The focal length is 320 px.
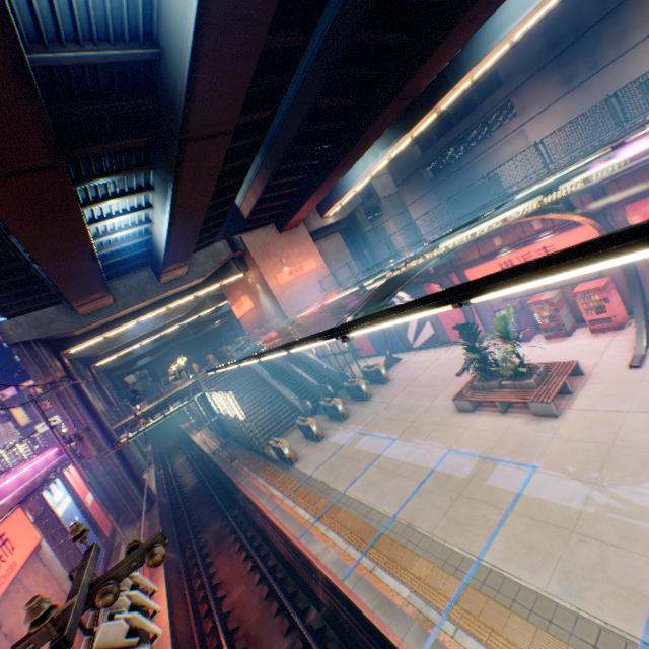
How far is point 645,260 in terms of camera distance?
12.4m

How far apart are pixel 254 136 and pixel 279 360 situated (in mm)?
17629

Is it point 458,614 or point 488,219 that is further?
point 458,614

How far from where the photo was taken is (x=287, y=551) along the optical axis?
12.9 m

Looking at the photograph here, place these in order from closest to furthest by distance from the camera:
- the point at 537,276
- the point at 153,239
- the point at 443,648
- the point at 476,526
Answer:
the point at 537,276, the point at 443,648, the point at 476,526, the point at 153,239

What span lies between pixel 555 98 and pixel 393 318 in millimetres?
35841

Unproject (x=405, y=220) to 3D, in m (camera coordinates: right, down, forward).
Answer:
(11.86, -15.29, 47.75)

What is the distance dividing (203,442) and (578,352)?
31606 millimetres

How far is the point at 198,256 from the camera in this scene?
2656cm

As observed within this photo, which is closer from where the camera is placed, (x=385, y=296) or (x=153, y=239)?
(x=385, y=296)

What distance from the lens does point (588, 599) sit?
594 centimetres

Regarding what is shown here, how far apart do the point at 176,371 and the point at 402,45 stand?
27085 millimetres

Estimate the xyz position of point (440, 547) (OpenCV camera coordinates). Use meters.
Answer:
(3.03, 5.81, 8.48)

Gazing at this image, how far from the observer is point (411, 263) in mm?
6656

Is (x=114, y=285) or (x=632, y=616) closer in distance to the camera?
(x=632, y=616)

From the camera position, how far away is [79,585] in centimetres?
241

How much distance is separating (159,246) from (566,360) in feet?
71.1

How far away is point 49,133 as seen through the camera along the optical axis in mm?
7910

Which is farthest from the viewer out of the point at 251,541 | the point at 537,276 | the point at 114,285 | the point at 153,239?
the point at 114,285

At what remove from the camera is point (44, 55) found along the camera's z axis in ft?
24.6

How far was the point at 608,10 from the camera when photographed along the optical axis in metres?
23.4

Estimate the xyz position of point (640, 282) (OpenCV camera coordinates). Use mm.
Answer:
(12609, -1680, 12953)

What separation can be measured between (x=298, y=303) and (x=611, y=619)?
26.2 metres
